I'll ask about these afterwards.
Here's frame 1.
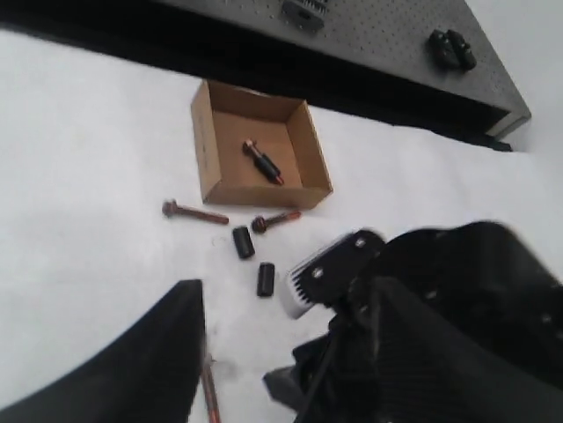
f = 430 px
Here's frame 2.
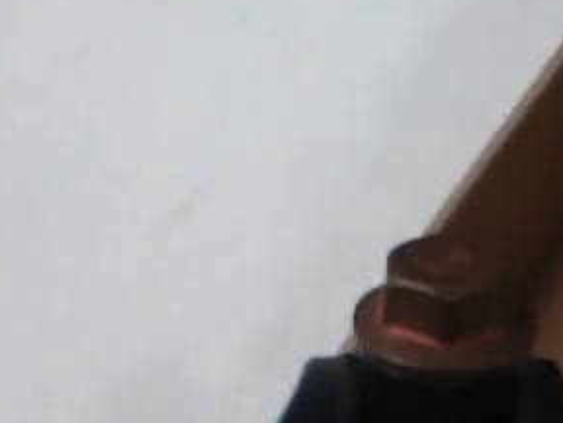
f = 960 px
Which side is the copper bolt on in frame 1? left
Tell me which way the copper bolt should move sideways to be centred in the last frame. left
